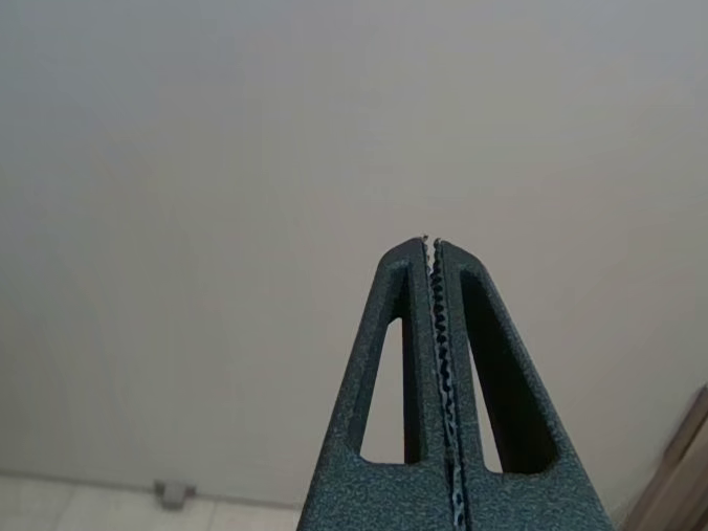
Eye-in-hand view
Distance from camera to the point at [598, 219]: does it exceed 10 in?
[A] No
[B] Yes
[B] Yes
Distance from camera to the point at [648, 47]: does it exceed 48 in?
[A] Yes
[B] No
[B] No
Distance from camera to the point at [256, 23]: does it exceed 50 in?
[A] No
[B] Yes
[A] No
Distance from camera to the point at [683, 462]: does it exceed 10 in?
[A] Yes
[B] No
[A] Yes
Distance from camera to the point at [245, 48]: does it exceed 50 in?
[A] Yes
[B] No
[B] No
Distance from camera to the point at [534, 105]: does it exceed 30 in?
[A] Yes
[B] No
[B] No
